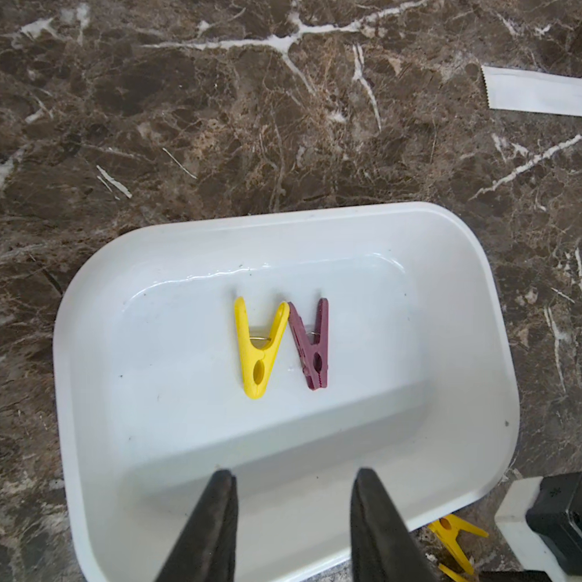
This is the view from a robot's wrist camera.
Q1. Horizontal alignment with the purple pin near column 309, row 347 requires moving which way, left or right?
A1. right

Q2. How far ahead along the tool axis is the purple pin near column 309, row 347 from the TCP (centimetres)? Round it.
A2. around 14 cm

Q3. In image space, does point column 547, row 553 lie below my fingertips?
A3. yes

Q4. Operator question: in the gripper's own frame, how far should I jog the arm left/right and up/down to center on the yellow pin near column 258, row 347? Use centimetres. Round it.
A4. left 2 cm and down 6 cm

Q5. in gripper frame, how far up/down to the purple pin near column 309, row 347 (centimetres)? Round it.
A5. down 7 cm

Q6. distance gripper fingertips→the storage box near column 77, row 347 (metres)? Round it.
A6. around 0.12 m

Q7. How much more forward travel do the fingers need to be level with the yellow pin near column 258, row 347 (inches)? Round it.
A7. around 5 in

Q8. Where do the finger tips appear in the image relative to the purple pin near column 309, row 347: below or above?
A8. below

